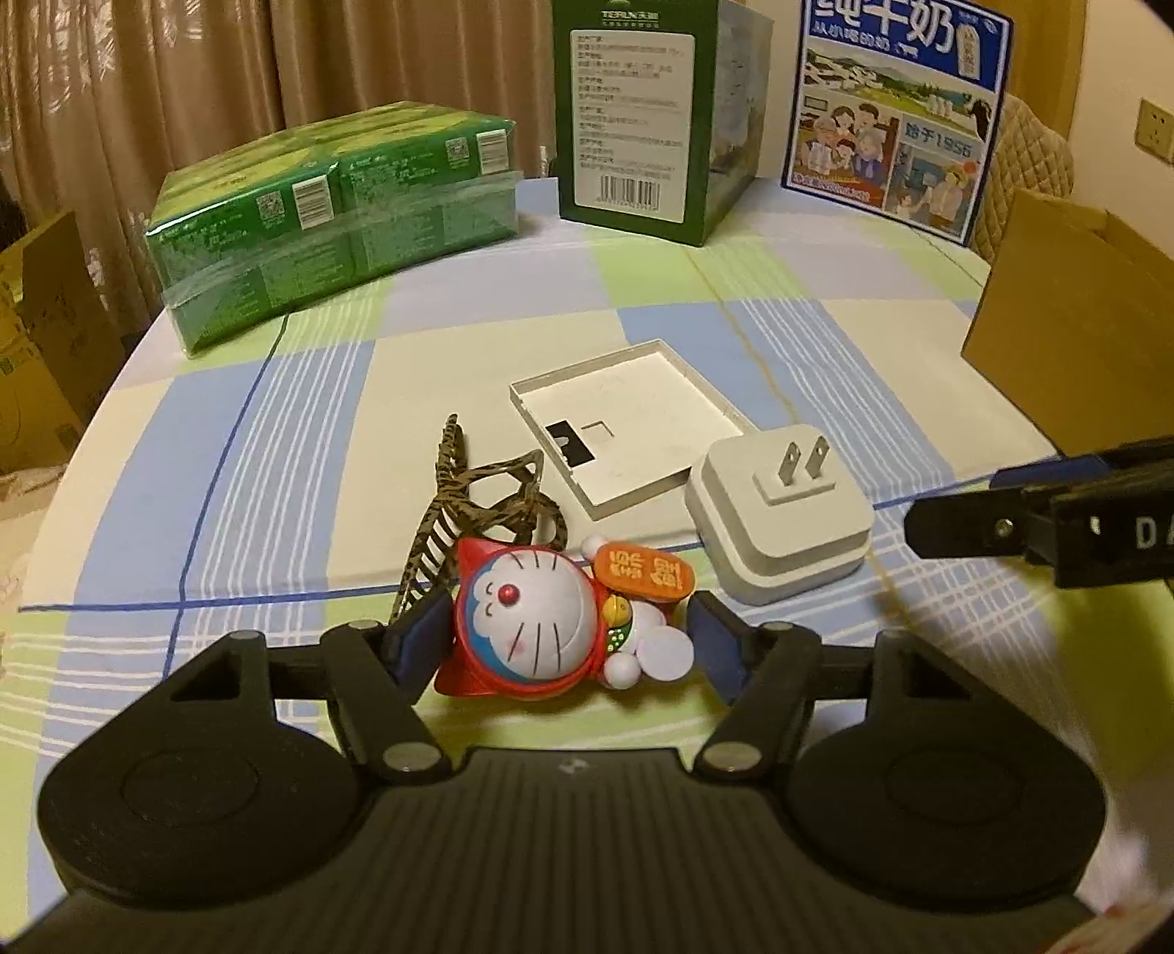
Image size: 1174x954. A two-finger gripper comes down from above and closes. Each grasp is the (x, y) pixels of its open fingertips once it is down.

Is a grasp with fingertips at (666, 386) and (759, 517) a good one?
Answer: No

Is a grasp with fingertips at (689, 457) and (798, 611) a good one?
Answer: Yes

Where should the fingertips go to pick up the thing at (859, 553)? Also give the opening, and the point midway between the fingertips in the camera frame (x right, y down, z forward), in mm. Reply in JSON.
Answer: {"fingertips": [[674, 515], [879, 518]], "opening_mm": 87, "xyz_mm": [81, 19, 200]}

